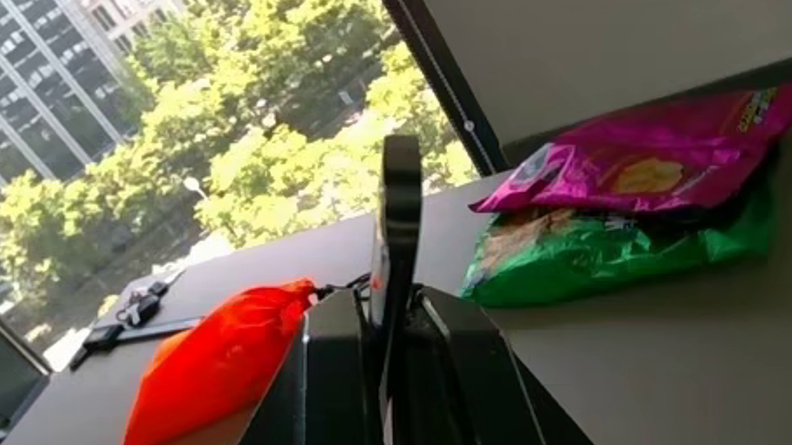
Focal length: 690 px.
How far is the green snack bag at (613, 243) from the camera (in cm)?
40.4
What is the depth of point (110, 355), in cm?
80.0
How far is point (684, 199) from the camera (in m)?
0.39
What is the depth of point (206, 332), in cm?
54.3
